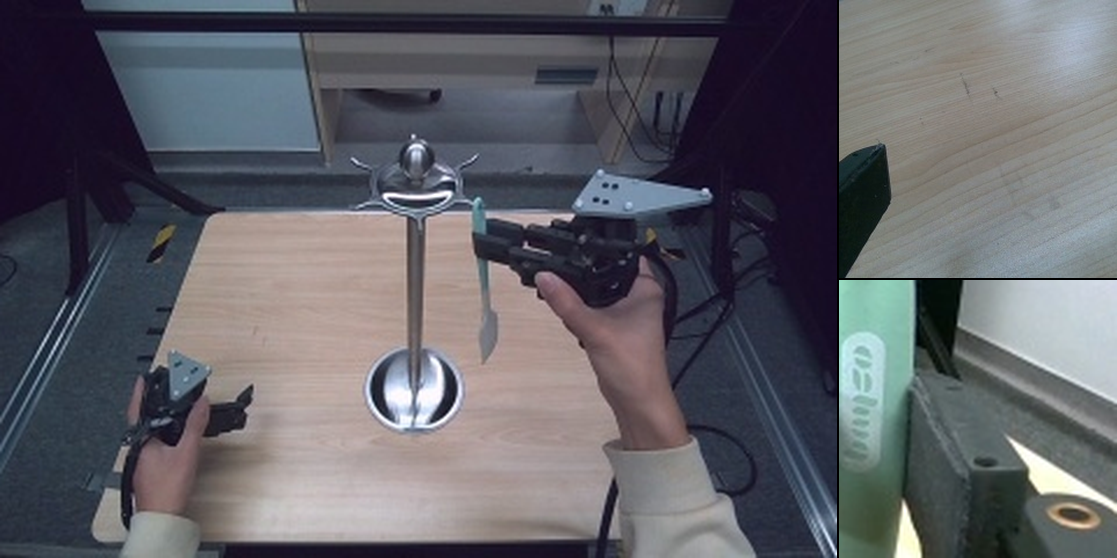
(1) Tell me the distance between the camera and the surface at (942, 482). Report lengths in centimetres.
Solution: 8.5 cm.
(2) checking depth order, the handle seen at (859, 394) or the surface at (1038, 399) nearer the camera?
Solution: The handle seen at (859, 394).
(3) Say which is nearer to the lens: the surface at (999, 369) or the surface at (906, 317).
Solution: The surface at (906, 317).
(4) How long would a straight line from the surface at (999, 369) to the handle seen at (859, 394) be (centimetres)?
Solution: 191.3 cm.
(5) distance camera the surface at (887, 427)
Report lengths in centimetres.
Solution: 10.0 cm.
